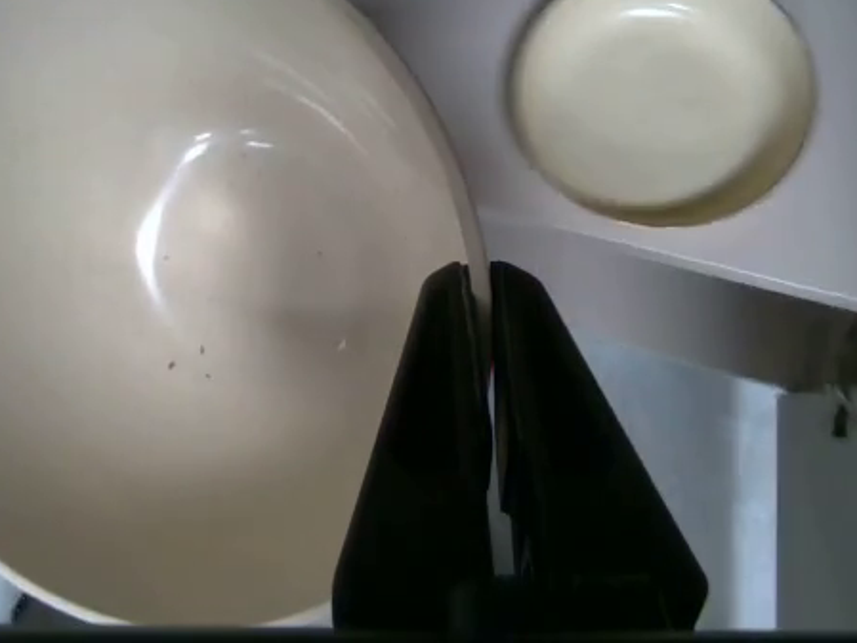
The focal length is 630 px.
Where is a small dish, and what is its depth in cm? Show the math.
Position in the image: (663, 86)
Edge pixels: (508, 92), (814, 92)
Apparent size = 814 - 508 = 306 px
True size ~ 16.0 cm
Distance from the camera = focal length * true size / apparent size = 630 * 16.0 / 306 = 32.9 cm
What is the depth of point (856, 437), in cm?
45.3
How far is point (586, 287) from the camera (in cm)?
59.2
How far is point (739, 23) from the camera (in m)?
0.34
